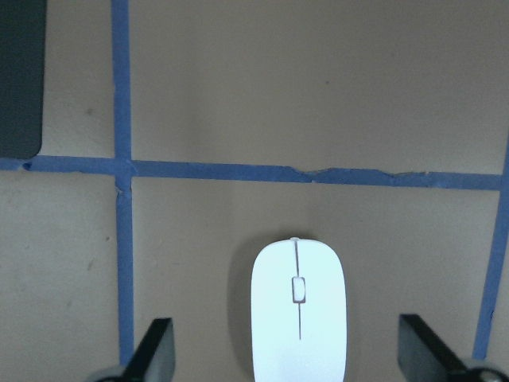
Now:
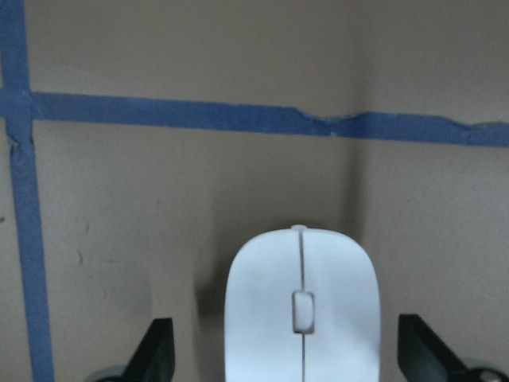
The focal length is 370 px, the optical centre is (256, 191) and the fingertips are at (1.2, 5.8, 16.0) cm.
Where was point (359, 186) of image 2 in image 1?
[330, 213]
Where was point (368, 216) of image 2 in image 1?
[337, 231]
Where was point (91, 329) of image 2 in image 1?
[161, 309]
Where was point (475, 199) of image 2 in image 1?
[402, 219]
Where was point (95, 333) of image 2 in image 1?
[163, 312]
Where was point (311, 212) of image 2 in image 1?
[301, 229]
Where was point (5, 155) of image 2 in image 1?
[113, 198]
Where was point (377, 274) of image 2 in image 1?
[343, 267]
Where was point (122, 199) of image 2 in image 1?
[185, 224]
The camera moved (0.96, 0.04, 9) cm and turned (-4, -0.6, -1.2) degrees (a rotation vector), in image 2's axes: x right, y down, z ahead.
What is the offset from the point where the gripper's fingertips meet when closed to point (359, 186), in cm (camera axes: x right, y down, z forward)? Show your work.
Match in image 1: (330, 213)
Lens distortion: small
Without the rotation = (330, 213) rotated by (4, 0.6, 1.2) degrees = (334, 189)
Disparity in x = 334 - 359 = -25 px
Pixels from centre = 334 - 256 = 78 px
Depth = (focal length * move right - pixels from centre * move ahead) / disparity = (370 * 0.96 - 78 * 9) / (-25) = (355.2 - 702) / (-25) = -346.8 / (-25) = 13.9 cm
Right of the camera = (x - centre x) * depth / focal length = (359 - 256) * 13.9 / 370 = 3.9 cm
Down from the camera = (y - centre y) * depth / focal length = (186 - 191) * 13.9 / 370 = -0.2 cm
Offset = (right, down, depth) - fingertips = (3.9, -0.2, 13.9) - (1.2, 5.8, 16.0) = (2.7, -6.0, -2.1) cm
Between the fingers? no
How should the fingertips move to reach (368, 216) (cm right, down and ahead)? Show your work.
Match in image 1: (337, 231)
Lens distortion: small
Without the rotation = (337, 231) rotated by (4, 0.6, 1.2) degrees = (340, 207)
Disparity in x = 340 - 368 = -28 px
Pixels from centre = 340 - 256 = 84 px
Depth = (focal length * move right - pixels from centre * move ahead) / disparity = (370 * 0.96 - 84 * 9) / (-28) = (355.2 - 756) / (-28) = -400.8 / (-28) = 14.3 cm
Right of the camera = (x - centre x) * depth / focal length = (368 - 256) * 14.3 / 370 = 4.3 cm
Down from the camera = (y - centre y) * depth / focal length = (216 - 191) * 14.3 / 370 = 1.0 cm
Offset = (right, down, depth) - fingertips = (4.3, 1.0, 14.3) - (1.2, 5.8, 16.0) = (3.1, -4.8, -1.7) cm
Between the fingers? no
